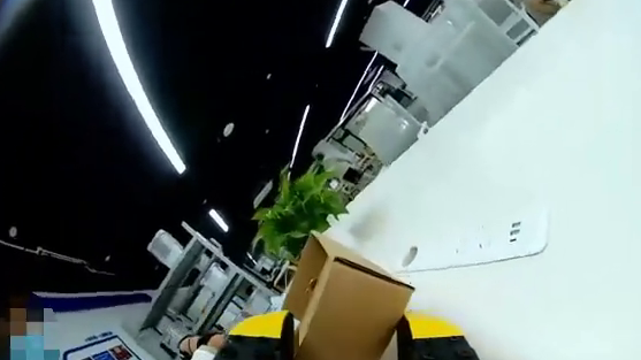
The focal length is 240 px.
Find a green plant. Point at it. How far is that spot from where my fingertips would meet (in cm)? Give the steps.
Where the fingertips would meet: pixel (356, 304), depth ~ 12.8 cm
Green plant: pixel (300, 213), depth ~ 75.2 cm
Forward = object depth - fingertip depth = 75.2 - 12.8 = 62.4 cm
Right of the fingertips ~ -12.3 cm
Down from the fingertips ~ -3.2 cm
Straight-line distance = sqrt(forward**2 + right**2 + down**2) = sqrt(62.4**2 + (-12.3)**2 + (-3.2)**2) = 63.7 cm
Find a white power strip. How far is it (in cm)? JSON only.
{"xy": [479, 242], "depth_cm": 25.9}
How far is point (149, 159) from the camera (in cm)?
207.9
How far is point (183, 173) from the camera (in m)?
2.640
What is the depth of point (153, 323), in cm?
223.8
